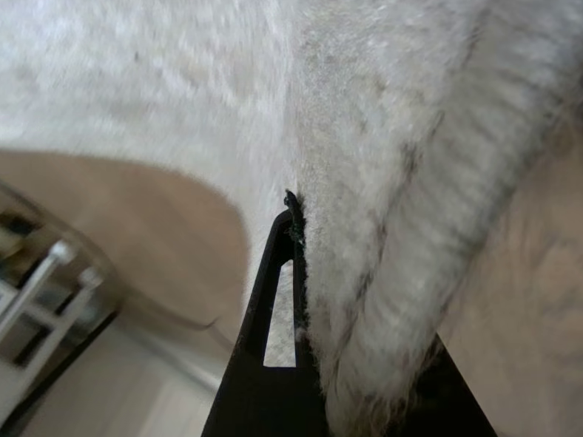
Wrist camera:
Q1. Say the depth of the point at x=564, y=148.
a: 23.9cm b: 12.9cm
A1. a

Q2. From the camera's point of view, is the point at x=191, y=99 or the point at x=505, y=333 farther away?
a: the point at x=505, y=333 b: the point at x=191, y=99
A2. a

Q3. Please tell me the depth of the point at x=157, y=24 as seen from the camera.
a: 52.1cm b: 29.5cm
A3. b

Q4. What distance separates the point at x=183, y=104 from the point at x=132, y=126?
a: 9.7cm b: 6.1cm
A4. a

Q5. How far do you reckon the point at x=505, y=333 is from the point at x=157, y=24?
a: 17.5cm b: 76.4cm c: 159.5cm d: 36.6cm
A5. d

